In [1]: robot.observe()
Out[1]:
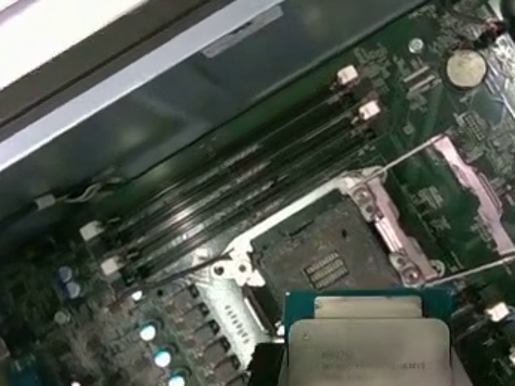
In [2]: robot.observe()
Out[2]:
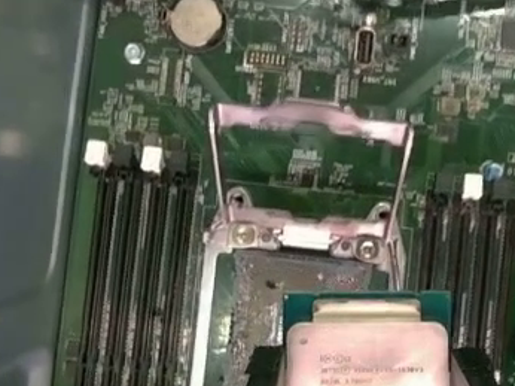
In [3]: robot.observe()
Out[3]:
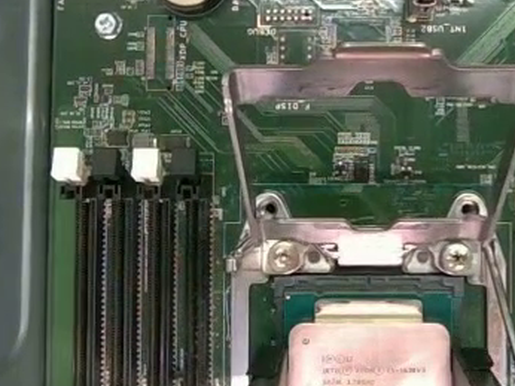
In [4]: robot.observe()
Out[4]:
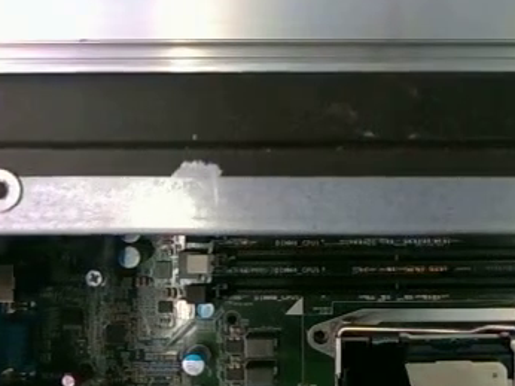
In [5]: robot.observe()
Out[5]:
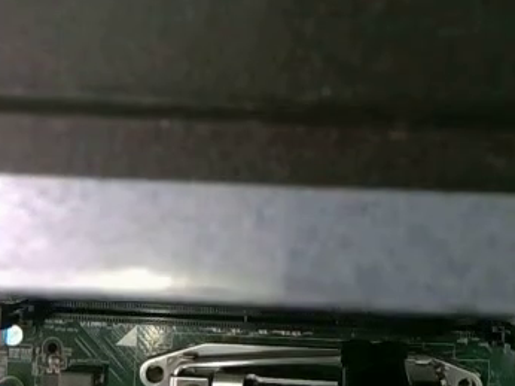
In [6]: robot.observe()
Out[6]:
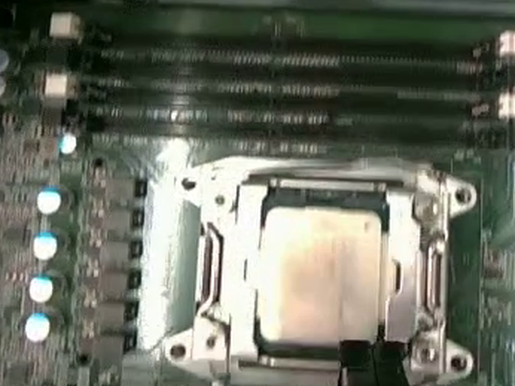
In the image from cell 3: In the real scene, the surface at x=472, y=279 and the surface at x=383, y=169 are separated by 39mm, point to point.
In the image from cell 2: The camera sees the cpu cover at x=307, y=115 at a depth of 225mm.
